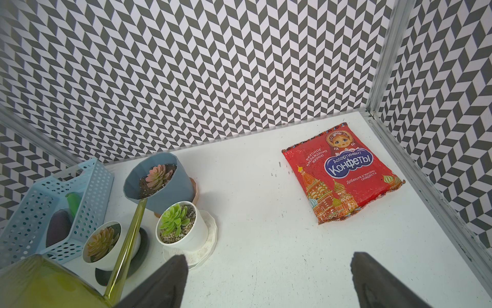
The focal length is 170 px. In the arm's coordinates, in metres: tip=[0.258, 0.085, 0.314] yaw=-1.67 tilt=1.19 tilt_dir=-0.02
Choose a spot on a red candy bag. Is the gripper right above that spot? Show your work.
Red candy bag: at (342, 175)
Spot straight below the gripper: (292, 305)
Gap right in the image ~ 0.151 m
Gap up in the image ~ 0.230 m
Image right, in the arm's axes = (cos(yaw), sin(yaw)) = (cos(-1.67), sin(-1.67)) = (-0.099, -0.995)
Image up, in the arm's axes = (-sin(yaw), cos(yaw)) = (0.995, -0.099)
Move = gap right * image right + gap up * image up = 0.151 * (-0.099, -0.995) + 0.230 * (0.995, -0.099) = (0.214, -0.173) m
Target = tip + move = (0.258, 0.085) + (0.214, -0.173) = (0.472, -0.088) m
Distance to move = sqrt(0.214**2 + (-0.173)**2) = 0.275 m
Lined up (within 0.02 m)? 0.275 >= 0.02, so no
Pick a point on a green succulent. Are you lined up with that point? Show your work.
Green succulent: at (171, 218)
Spot straight below the gripper: (292, 305)
Gap right in the image ~ -0.231 m
Gap up in the image ~ 0.129 m
Image right, in the arm's axes = (cos(yaw), sin(yaw)) = (cos(-1.67), sin(-1.67)) = (-0.099, -0.995)
Image up, in the arm's axes = (-sin(yaw), cos(yaw)) = (0.995, -0.099)
Move = gap right * image right + gap up * image up = -0.231 * (-0.099, -0.995) + 0.129 * (0.995, -0.099) = (0.151, 0.217) m
Target = tip + move = (0.258, 0.085) + (0.151, 0.217) = (0.409, 0.302) m
Distance to move = sqrt(0.151**2 + 0.217**2) = 0.264 m
Lined up (within 0.02 m)? 0.264 >= 0.02, so no
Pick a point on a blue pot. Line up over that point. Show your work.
Blue pot: at (178, 190)
Spot straight below the gripper: (292, 305)
Gap right in the image ~ -0.258 m
Gap up in the image ~ 0.210 m
Image right, in the arm's axes = (cos(yaw), sin(yaw)) = (cos(-1.67), sin(-1.67)) = (-0.099, -0.995)
Image up, in the arm's axes = (-sin(yaw), cos(yaw)) = (0.995, -0.099)
Move = gap right * image right + gap up * image up = -0.258 * (-0.099, -0.995) + 0.210 * (0.995, -0.099) = (0.234, 0.236) m
Target = tip + move = (0.258, 0.085) + (0.234, 0.236) = (0.492, 0.321) m
Distance to move = sqrt(0.234**2 + 0.236**2) = 0.332 m
Lined up before moving (within 0.02 m)? 0.332 >= 0.02, so no
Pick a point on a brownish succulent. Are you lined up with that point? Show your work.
Brownish succulent: at (157, 177)
Spot straight below the gripper: (292, 305)
Gap right in the image ~ -0.303 m
Gap up in the image ~ 0.232 m
Image right, in the arm's axes = (cos(yaw), sin(yaw)) = (cos(-1.67), sin(-1.67)) = (-0.099, -0.995)
Image up, in the arm's axes = (-sin(yaw), cos(yaw)) = (0.995, -0.099)
Move = gap right * image right + gap up * image up = -0.303 * (-0.099, -0.995) + 0.232 * (0.995, -0.099) = (0.261, 0.279) m
Target = tip + move = (0.258, 0.085) + (0.261, 0.279) = (0.519, 0.364) m
Distance to move = sqrt(0.261**2 + 0.279**2) = 0.382 m
Lined up (within 0.02 m)? 0.382 >= 0.02, so no
